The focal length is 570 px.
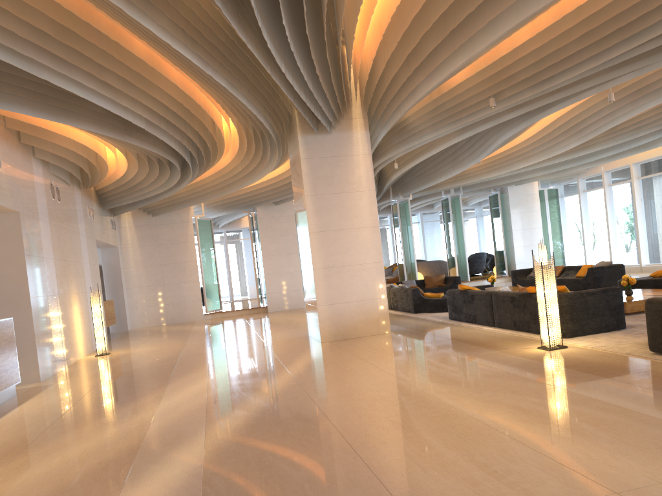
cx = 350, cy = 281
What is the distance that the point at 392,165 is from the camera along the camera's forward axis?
15214mm

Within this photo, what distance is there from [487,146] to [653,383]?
9.52 metres

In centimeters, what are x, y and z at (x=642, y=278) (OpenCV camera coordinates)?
(604, -6, 1188)

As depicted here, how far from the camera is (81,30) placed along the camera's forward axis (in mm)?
5749

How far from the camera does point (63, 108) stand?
24.4 feet

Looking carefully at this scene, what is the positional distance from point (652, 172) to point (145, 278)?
16279 mm

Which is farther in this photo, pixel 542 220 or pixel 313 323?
pixel 542 220

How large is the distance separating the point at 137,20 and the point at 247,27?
1150 mm

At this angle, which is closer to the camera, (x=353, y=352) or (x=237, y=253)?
(x=353, y=352)

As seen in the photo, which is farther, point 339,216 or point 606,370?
point 339,216

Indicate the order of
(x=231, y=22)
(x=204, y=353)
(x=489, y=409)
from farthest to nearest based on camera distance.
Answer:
1. (x=204, y=353)
2. (x=231, y=22)
3. (x=489, y=409)

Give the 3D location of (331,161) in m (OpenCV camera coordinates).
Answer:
(-0.32, -2.03, 9.76)

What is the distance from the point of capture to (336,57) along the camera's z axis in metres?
9.45

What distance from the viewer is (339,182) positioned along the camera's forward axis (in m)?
9.79

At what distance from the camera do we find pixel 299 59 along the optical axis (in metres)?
6.71

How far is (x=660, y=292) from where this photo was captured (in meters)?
9.55

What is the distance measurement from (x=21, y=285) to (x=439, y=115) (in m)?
7.42

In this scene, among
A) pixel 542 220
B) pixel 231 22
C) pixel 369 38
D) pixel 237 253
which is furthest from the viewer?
pixel 237 253

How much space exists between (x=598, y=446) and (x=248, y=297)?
2384cm

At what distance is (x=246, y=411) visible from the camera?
534cm

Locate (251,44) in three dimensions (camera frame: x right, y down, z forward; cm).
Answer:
(-100, -239, 578)

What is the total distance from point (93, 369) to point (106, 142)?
4342 mm

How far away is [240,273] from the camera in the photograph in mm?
26385
